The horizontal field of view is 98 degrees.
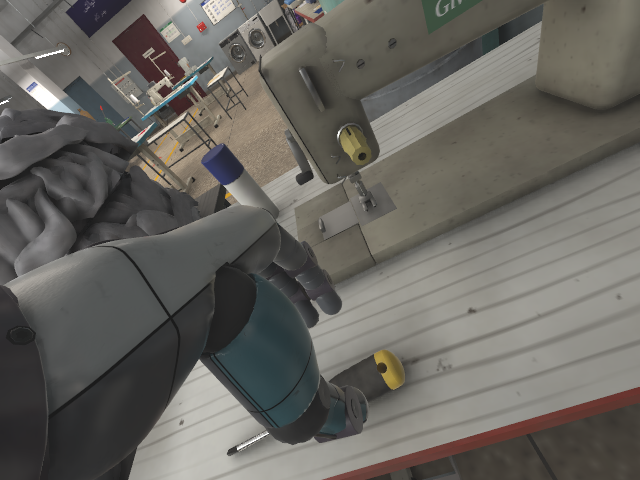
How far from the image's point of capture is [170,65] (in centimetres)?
792.7

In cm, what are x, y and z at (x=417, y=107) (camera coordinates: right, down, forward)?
(19.2, -26.0, 54.4)

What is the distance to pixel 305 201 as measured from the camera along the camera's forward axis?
52.9cm

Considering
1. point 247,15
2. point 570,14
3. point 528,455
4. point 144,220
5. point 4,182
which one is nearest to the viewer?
point 570,14

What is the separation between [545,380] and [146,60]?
1043.6 cm

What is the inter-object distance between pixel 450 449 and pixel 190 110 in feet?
32.316

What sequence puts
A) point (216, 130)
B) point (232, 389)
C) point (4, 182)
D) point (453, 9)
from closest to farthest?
point (232, 389) → point (453, 9) → point (4, 182) → point (216, 130)

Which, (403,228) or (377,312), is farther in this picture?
(403,228)

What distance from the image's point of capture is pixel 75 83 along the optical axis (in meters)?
7.999

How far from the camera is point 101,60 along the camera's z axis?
25.003ft

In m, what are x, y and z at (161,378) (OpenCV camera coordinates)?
(-0.039, 0.034, 0.069)

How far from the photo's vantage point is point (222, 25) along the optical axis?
24.648 feet

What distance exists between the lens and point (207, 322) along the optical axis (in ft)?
0.271

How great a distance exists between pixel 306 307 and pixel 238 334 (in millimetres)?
143

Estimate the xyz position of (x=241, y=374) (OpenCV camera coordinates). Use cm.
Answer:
(-2.6, 4.5, 9.3)

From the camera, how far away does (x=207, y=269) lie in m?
0.090

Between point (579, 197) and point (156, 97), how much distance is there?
5851 millimetres

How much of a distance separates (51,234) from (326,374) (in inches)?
22.91

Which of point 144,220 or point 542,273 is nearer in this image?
point 542,273

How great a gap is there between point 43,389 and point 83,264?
28 mm

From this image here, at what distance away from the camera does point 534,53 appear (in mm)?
469

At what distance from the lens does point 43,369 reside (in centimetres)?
5.2

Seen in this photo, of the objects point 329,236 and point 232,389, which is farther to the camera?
point 329,236
